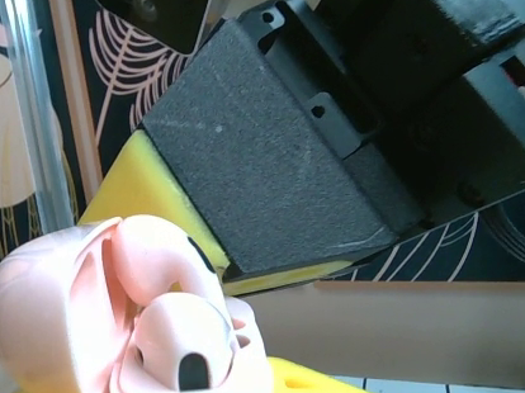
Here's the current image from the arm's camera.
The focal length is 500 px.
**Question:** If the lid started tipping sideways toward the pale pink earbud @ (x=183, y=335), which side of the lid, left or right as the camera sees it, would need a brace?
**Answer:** right

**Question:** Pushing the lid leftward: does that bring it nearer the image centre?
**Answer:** no

